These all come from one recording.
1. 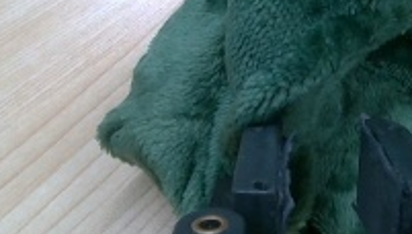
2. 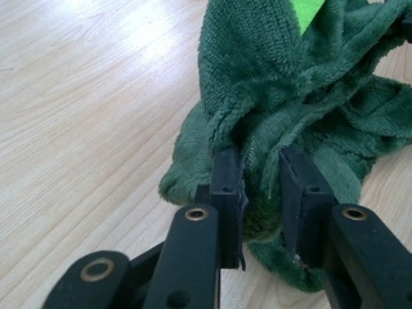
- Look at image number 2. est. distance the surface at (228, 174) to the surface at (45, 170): 6 in
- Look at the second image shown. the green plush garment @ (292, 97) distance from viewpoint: 4 in
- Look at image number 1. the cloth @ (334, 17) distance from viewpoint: 4 in
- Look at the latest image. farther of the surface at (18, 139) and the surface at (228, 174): the surface at (18, 139)
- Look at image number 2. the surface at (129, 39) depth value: 10 in
